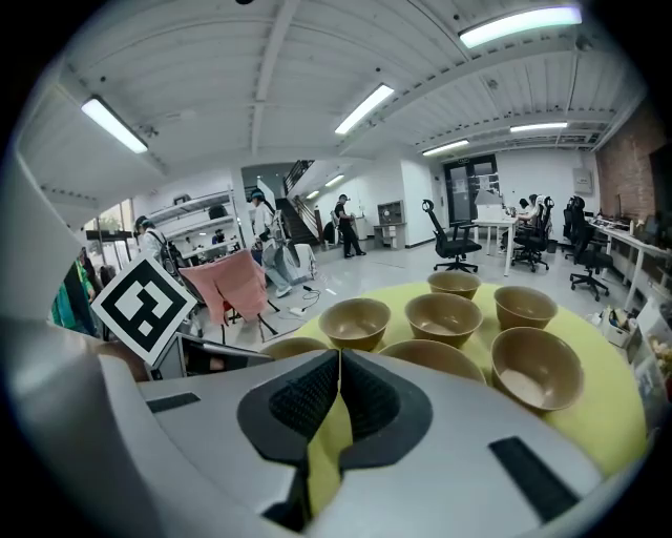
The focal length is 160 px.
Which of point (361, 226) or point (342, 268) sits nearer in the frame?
point (342, 268)

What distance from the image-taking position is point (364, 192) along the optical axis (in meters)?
4.76

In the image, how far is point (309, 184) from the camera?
217.81 inches

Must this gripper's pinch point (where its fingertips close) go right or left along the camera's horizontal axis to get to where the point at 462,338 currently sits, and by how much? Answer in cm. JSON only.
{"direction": "right", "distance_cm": 17.7}

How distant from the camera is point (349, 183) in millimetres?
5162

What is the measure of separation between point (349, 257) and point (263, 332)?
297.4 cm

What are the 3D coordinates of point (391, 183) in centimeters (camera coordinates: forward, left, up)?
(392.6, -141.2, 240.9)

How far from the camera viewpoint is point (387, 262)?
325.2 centimetres

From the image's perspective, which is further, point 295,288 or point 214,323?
point 295,288

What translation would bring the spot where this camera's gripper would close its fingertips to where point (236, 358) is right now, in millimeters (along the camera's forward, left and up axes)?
(30, 100, -38)

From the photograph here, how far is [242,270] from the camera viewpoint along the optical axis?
1.22 metres

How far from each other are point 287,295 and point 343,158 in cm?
370.0

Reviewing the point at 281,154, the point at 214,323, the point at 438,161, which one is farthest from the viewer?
the point at 438,161

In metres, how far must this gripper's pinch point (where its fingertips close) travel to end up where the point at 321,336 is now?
0.21

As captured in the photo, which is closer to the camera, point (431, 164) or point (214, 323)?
point (214, 323)

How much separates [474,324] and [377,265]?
3.05 m

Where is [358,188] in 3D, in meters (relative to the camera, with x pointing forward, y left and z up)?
(4.909, -0.631, 2.741)

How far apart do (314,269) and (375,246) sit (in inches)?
102.57

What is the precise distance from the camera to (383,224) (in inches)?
175.00

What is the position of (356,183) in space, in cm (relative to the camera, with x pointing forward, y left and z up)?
(490.7, -56.5, 293.8)

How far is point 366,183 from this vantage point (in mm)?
4575

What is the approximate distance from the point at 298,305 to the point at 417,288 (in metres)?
1.93

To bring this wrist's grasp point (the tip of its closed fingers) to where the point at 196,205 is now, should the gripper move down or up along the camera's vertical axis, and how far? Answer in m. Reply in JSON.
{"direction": "up", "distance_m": 1.271}

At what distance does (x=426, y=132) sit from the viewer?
9.418 feet

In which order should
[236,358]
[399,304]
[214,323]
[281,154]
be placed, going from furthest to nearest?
1. [281,154]
2. [214,323]
3. [399,304]
4. [236,358]

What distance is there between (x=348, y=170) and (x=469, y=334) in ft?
19.87

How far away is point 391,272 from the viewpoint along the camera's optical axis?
8.730ft
